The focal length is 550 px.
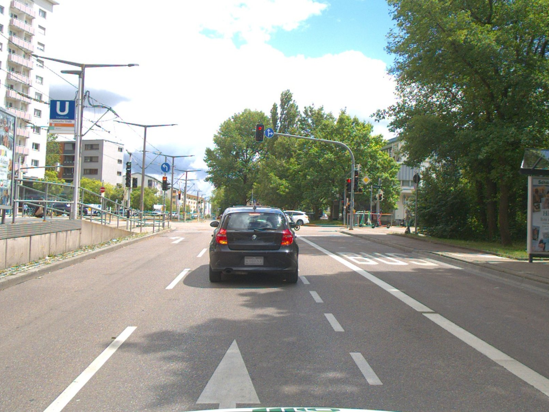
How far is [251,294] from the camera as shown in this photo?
9408 millimetres

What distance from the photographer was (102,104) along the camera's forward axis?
32.0 m

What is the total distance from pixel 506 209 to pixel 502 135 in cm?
742

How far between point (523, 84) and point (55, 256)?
1587 cm

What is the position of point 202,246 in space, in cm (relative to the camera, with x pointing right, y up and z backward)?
(-257, -138, -1985)

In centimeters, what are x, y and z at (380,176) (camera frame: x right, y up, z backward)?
(1171, 316, -6166)

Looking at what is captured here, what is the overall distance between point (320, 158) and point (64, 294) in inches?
2583

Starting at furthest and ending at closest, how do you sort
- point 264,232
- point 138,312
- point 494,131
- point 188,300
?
1. point 494,131
2. point 264,232
3. point 188,300
4. point 138,312

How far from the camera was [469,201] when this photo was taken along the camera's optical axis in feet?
88.1

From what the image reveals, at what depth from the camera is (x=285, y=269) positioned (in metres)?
9.98

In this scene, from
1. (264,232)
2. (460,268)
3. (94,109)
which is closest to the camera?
(264,232)

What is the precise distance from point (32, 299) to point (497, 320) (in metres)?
6.81

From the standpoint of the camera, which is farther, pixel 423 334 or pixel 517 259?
pixel 517 259

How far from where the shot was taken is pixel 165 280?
419 inches

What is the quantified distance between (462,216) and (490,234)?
1515 millimetres

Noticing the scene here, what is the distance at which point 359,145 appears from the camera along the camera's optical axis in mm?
61795

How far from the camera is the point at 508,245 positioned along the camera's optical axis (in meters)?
20.5

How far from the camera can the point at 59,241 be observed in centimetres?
1372

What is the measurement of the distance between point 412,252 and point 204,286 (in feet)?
34.6

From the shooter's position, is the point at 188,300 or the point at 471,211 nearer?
the point at 188,300

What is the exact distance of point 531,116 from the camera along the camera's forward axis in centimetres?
1942

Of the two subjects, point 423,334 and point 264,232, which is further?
point 264,232

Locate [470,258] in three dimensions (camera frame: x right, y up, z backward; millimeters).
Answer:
(5286, -1357, -15034)
